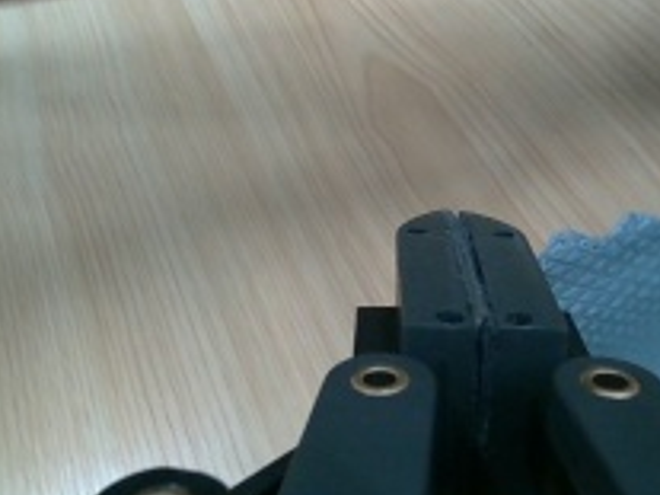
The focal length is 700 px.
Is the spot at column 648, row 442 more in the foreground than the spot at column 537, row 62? Yes.
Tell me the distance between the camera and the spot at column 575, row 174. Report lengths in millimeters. 190 mm.
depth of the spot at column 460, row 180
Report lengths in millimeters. 193 mm.
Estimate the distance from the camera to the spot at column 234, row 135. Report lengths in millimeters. 211 mm.
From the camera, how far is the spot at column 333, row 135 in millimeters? 208 mm.
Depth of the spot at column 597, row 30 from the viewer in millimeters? 228 mm.
